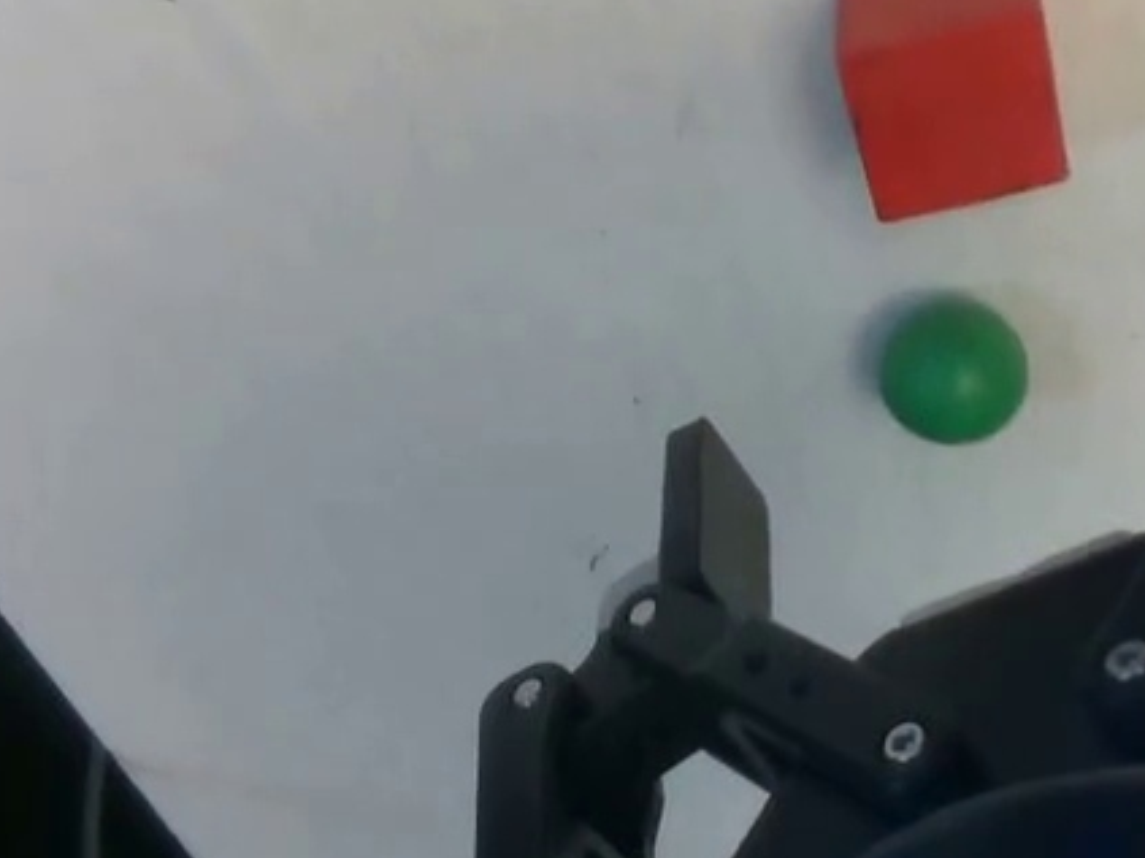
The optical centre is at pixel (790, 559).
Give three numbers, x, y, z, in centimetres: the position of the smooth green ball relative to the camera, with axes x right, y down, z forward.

(4.6, -5.8, 47.0)

